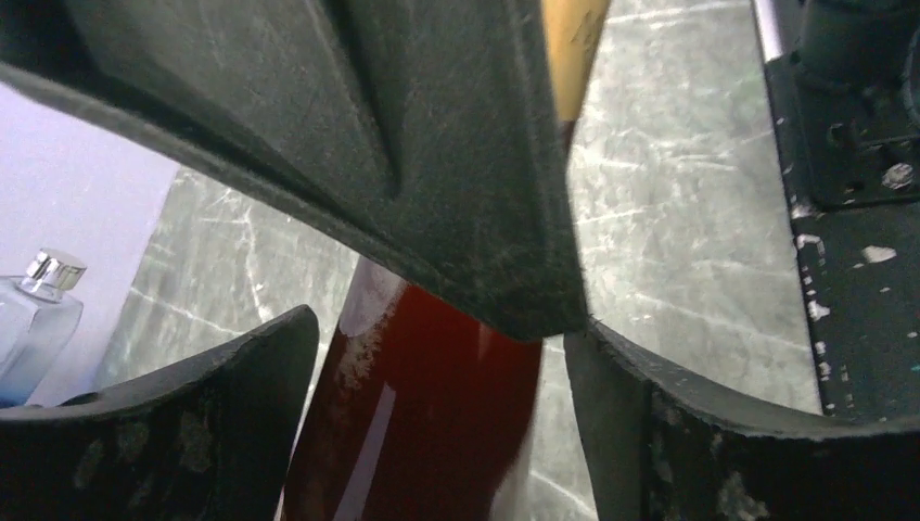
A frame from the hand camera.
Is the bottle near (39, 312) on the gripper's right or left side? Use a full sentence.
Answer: Compared with the jaws, the bottle near (39, 312) is off to the left.
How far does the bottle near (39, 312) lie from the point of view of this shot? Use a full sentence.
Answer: Relative to the camera, the bottle near (39, 312) sits at a depth of 366 mm.
